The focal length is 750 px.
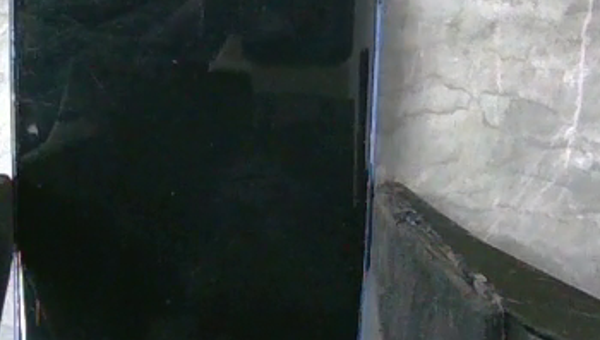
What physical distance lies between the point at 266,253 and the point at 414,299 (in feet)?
0.124

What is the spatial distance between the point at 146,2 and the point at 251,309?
2.51 inches

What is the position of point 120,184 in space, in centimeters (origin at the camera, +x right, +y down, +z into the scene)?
(-3.5, 0.3, 14.4)

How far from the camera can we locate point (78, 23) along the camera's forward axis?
137mm

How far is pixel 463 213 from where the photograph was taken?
0.545 feet

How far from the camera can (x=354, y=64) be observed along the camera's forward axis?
0.142m

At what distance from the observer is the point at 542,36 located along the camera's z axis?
15.2 centimetres

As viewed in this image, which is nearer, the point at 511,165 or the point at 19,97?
the point at 19,97

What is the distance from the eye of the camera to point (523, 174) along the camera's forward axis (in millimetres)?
161

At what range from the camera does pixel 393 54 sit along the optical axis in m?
0.157

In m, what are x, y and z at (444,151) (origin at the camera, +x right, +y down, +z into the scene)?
(0.030, -0.004, 0.162)

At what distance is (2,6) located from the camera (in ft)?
0.548

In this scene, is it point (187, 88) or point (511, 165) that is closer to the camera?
point (187, 88)

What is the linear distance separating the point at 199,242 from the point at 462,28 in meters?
0.068

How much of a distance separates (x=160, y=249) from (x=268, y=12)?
0.051 m

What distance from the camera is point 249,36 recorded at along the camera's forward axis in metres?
0.139

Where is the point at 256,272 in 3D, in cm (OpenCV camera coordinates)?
(-0.9, 2.0, 14.9)

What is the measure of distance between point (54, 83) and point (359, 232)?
2.61 inches

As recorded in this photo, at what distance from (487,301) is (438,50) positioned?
7.7 cm

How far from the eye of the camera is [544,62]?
15.3cm
